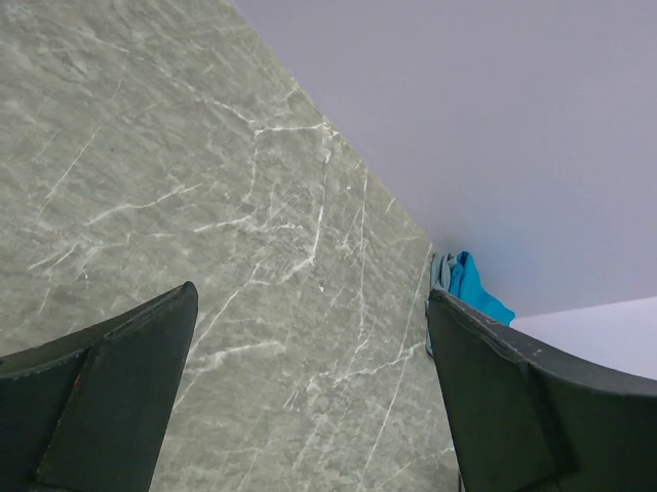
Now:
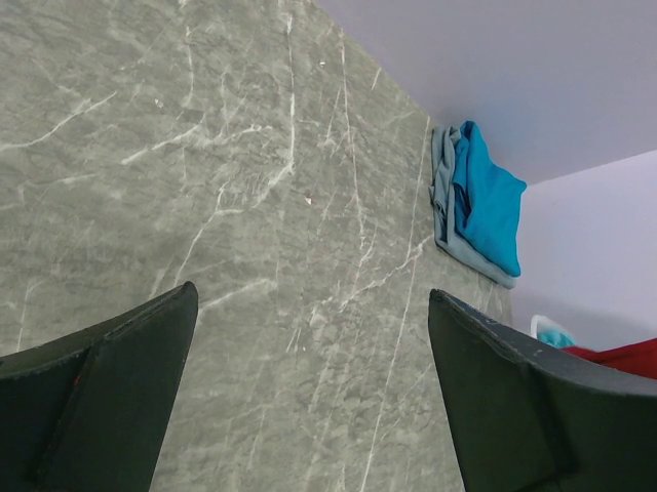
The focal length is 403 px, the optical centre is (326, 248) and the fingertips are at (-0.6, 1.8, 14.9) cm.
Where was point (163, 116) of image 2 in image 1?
[228, 205]
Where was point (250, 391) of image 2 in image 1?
[248, 432]
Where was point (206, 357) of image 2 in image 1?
[220, 391]
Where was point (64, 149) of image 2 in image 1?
[160, 214]
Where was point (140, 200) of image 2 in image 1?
[200, 259]
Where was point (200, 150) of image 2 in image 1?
[248, 233]
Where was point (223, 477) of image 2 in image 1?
out of view
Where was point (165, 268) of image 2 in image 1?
[206, 312]
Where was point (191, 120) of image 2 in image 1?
[246, 211]
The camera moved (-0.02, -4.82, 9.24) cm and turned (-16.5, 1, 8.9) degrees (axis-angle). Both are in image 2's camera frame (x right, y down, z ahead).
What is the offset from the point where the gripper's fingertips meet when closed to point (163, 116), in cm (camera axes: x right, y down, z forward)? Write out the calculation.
Match in image 1: (228, 205)
Lens distortion: small
Without the rotation = (228, 205) rotated by (16.5, -1, -8.9) degrees = (198, 99)
Parallax in x = 198 - 163 = 35 px
Pixels from centre = 198 - 326 = -128 px
Depth = (focal length * move right - pixels from centre * move ahead) / parallax = (403 * (-0.02) - (-128) * 9.24) / 35 = (-8.06 - (-1182.72)) / 35 = 1174.66 / 35 = 33.6 cm
Right of the camera ~ -13.7 cm
Down from the camera ~ -11.2 cm
From the fingertips = (right, down, depth) - fingertips = (-13.7, -11.2, 33.6) - (-0.6, 1.8, 14.9) = (-13.1, -13.0, 18.7) cm
Between the fingers? no
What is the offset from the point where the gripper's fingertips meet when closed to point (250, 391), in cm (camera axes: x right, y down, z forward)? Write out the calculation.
Match in image 1: (248, 432)
Lens distortion: small
Without the rotation = (248, 432) rotated by (16.5, -1, -8.9) degrees = (266, 315)
Parallax in y = 315 - 391 = -76 px
Pixels from centre = 315 - 248 = 67 px
Depth = (focal length * move down - pixels from centre * move ahead) / parallax = (403 * (-4.82) - 67 * 9.24) / (-76) = (-1942.46 - 619.08) / (-76) = -2561.54 / (-76) = 33.7 cm
Right of the camera = (x - centre x) * depth / focal length = (250 - 326) * 33.7 / 403 = -6.4 cm
Down from the camera = (y - centre y) * depth / focal length = (391 - 248) * 33.7 / 403 = 12.0 cm
From the fingertips = (right, down, depth) - fingertips = (-6.4, 12.0, 33.7) - (-0.6, 1.8, 14.9) = (-5.8, 10.2, 18.8) cm
Between the fingers? no
